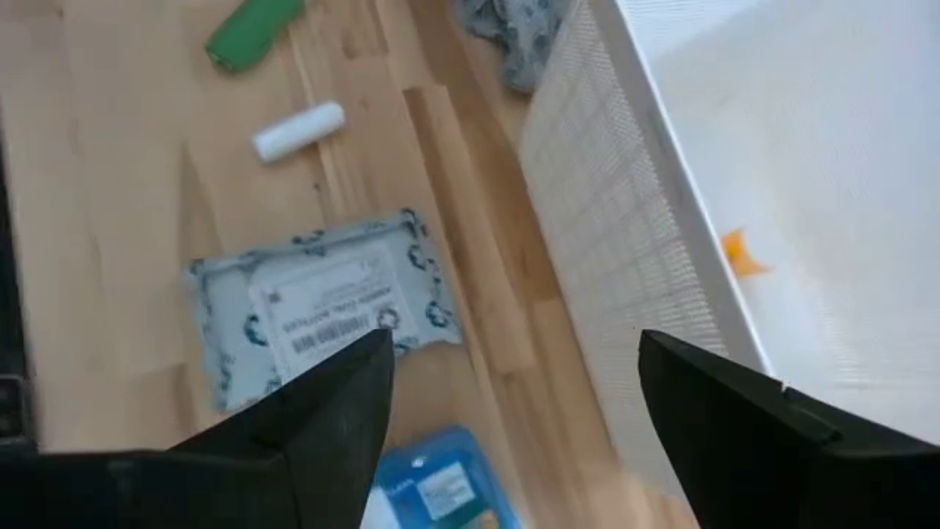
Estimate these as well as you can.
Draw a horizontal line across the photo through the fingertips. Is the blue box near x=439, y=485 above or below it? below
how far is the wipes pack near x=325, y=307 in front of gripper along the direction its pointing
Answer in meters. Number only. 0.216
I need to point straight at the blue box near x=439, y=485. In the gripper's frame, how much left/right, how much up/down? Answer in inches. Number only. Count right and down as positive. [-1.5, 8.1]
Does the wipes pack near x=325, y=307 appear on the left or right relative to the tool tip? left
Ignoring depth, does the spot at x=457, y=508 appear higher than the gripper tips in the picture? no
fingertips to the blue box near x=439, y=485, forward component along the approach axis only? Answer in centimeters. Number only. 16.1
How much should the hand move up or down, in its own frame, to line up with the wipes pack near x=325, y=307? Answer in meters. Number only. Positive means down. 0.094
